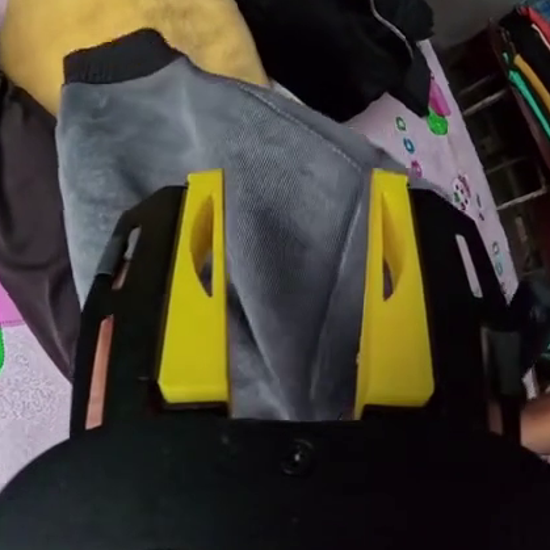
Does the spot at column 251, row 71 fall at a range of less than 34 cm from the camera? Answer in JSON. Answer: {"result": false}
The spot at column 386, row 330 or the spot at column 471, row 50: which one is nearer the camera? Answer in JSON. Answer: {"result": "spot at column 386, row 330"}
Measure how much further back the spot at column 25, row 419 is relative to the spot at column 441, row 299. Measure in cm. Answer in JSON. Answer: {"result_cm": 25.4}
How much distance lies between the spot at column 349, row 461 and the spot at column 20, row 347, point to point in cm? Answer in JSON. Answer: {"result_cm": 40.2}
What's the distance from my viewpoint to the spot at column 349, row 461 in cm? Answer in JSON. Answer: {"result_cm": 5.5}
